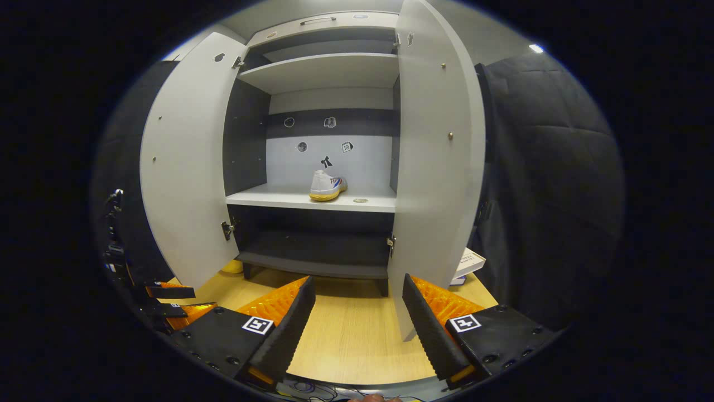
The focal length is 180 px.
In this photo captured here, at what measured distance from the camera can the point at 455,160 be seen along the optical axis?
0.133 meters

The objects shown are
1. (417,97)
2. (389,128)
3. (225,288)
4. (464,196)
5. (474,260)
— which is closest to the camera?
(464,196)

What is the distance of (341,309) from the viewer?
0.397m

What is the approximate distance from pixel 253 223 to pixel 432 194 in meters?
0.559

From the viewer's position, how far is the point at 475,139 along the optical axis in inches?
4.01

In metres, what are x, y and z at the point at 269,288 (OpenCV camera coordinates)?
(-0.263, 0.285, 0.432)

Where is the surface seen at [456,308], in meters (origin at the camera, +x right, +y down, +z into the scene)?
(0.060, 0.071, 0.078)

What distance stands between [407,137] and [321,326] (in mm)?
509

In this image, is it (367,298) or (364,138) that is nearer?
(367,298)

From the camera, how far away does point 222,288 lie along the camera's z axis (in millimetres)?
371

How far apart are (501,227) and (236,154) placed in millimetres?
1245

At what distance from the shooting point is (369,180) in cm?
64.7

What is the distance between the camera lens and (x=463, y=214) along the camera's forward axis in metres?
0.123

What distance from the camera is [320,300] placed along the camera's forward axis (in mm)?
423

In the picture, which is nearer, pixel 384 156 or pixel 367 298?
pixel 367 298

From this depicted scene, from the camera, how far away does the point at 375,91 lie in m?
0.535

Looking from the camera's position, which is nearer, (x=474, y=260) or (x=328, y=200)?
(x=328, y=200)

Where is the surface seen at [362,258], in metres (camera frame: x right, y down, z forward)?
(0.016, 0.170, 0.477)

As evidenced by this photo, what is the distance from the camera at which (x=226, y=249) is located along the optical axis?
1.242 feet

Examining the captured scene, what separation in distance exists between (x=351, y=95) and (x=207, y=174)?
22.12 inches

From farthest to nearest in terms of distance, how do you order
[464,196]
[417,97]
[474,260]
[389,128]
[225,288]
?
1. [389,128]
2. [474,260]
3. [225,288]
4. [417,97]
5. [464,196]

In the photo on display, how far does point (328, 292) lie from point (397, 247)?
10.89 inches

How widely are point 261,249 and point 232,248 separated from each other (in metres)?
0.097
